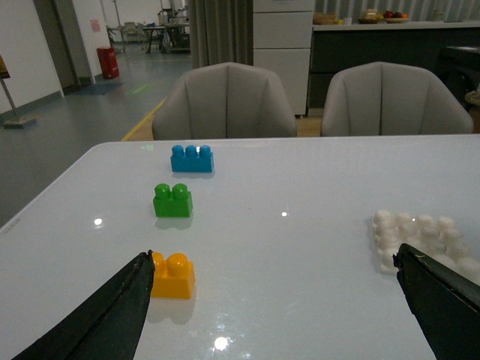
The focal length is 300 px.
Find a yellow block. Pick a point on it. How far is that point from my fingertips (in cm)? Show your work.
Where the fingertips would meet: pixel (266, 247), depth ≈ 10.2 cm
Yellow block: pixel (173, 275), depth ≈ 37.5 cm
Forward = object depth - fingertip depth = 37.5 - 10.2 = 27.3 cm
Right of the fingertips ≈ -9.2 cm
Down from the fingertips ≈ 9.3 cm
Total distance = √(forward² + right² + down²) = √(27.3² + (-9.2)² + 9.3²) = 30.3 cm
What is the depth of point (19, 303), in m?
0.401
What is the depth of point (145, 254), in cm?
9.7
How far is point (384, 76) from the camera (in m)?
1.004
